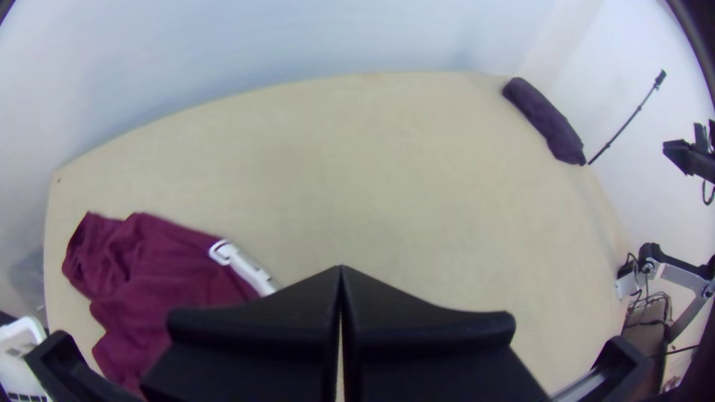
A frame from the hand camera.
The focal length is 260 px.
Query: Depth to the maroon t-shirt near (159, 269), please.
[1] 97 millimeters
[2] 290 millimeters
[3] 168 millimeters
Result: [3] 168 millimeters
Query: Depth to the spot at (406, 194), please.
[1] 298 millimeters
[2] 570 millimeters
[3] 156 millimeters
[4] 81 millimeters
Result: [1] 298 millimeters
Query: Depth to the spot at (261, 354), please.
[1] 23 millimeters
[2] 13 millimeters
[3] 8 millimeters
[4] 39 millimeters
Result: [4] 39 millimeters
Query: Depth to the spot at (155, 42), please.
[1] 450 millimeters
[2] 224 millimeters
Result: [2] 224 millimeters
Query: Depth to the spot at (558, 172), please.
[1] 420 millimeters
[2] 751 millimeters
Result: [1] 420 millimeters
